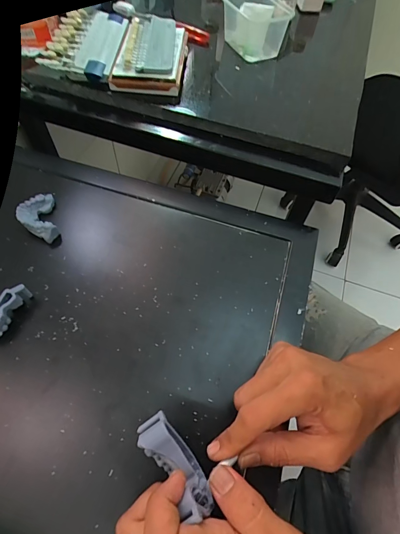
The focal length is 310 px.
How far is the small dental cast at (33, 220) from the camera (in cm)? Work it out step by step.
Edges: (48, 193), (48, 244)
True size ≈ 6.3 cm
Apparent size = 244 - 193 = 51 px
Distance = focal length * true size / apparent size = 310 * 6.3 / 51 = 38.3 cm
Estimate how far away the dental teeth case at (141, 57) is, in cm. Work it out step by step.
Edges: (153, 16), (153, 95)
True size ≈ 11.5 cm
Apparent size = 95 - 16 = 79 px
Distance = focal length * true size / apparent size = 310 * 11.5 / 79 = 45.1 cm
